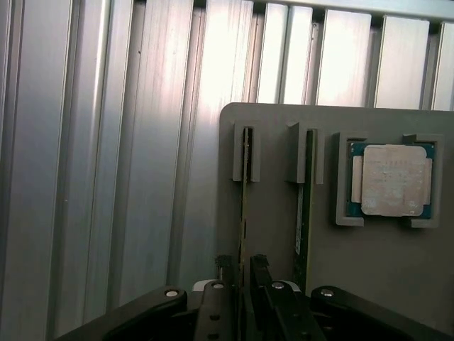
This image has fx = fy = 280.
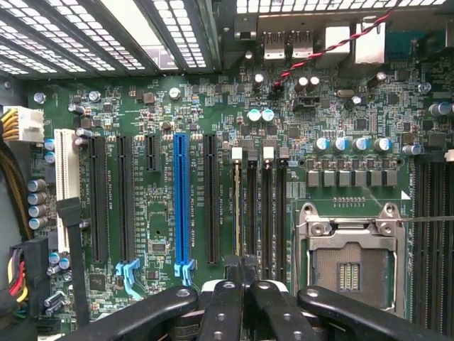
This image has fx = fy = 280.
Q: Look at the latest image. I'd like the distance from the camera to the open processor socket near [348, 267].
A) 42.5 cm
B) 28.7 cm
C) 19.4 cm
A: C
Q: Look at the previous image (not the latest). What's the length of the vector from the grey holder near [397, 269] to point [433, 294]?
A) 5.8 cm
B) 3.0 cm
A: B
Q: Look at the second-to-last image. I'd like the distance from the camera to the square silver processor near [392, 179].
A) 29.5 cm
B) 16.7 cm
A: B
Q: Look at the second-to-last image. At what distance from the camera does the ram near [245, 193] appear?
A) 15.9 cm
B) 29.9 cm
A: A
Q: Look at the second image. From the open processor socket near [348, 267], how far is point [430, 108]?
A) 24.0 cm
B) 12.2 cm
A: B
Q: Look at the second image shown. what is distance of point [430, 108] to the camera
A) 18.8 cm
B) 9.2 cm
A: A
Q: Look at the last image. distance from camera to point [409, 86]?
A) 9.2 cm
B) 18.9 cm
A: B
